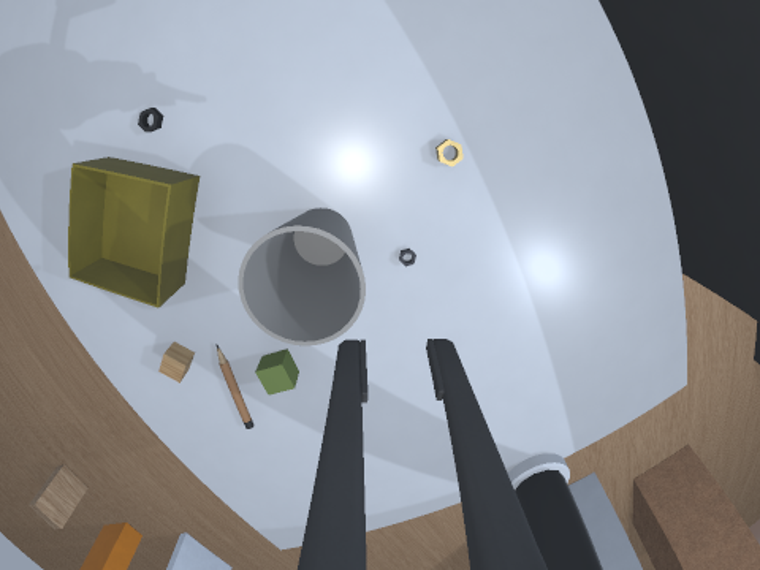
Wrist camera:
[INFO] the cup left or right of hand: left
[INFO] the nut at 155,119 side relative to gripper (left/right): left
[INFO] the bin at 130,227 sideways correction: 8.5 in left
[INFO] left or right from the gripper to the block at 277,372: left
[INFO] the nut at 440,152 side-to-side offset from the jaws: 2.3 in right
